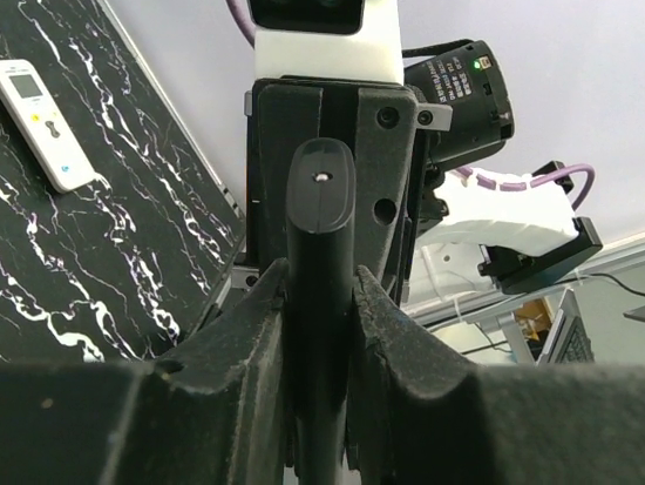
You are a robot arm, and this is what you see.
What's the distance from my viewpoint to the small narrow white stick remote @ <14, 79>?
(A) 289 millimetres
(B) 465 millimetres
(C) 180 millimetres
(B) 465 millimetres
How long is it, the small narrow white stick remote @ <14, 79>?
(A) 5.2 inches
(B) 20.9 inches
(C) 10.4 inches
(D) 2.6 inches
(A) 5.2 inches
